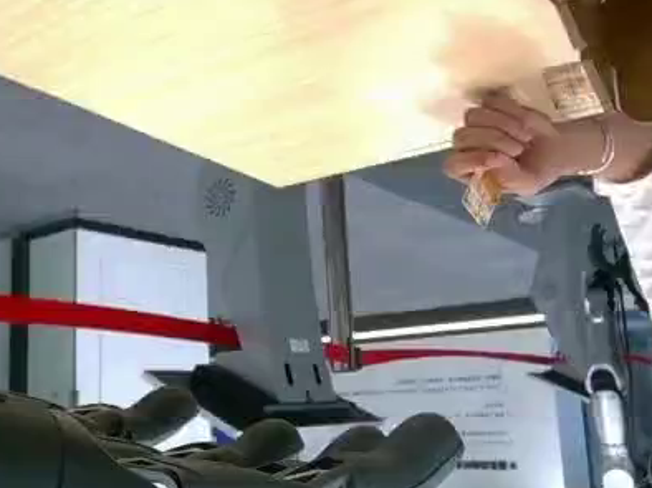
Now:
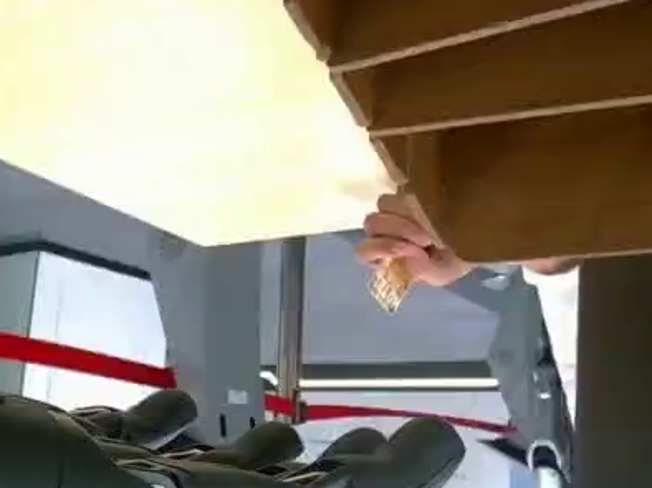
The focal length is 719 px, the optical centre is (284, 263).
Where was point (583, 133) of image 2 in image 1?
out of view
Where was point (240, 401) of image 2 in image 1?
[303, 349]
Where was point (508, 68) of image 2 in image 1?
out of view
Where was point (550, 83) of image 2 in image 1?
out of view
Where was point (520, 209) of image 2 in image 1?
out of view
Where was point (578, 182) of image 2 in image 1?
out of view
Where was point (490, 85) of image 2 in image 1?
out of view
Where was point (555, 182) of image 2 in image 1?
out of view
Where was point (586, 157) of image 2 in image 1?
out of view
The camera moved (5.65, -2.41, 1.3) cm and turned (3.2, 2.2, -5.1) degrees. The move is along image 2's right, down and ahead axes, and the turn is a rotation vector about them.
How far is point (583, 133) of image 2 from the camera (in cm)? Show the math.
Same point in image 1: out of view, so can't triangulate
Estimated depth: about 23.2 cm
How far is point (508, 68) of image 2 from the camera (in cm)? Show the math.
Same point in image 1: out of view, so can't triangulate
Estimated depth: about 20.0 cm
